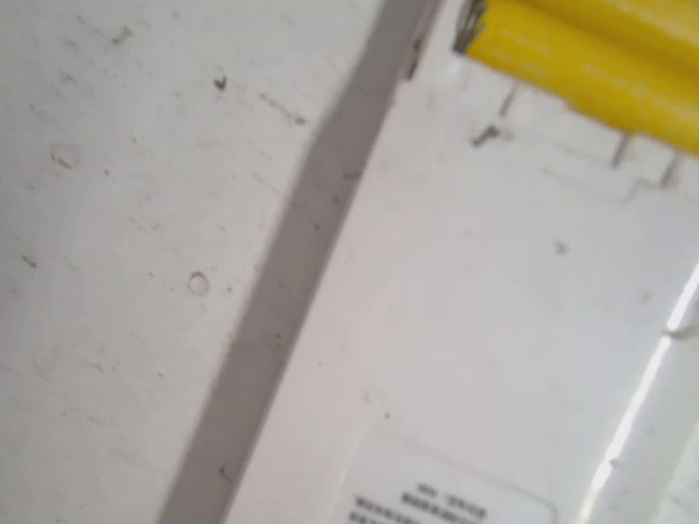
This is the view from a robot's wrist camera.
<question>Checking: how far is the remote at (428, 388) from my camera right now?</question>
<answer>8.3 cm</answer>
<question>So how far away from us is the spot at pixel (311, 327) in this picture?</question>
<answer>8.3 cm</answer>
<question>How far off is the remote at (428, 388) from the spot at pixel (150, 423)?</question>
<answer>4.5 cm</answer>
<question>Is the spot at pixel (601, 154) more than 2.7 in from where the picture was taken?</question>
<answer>Yep</answer>
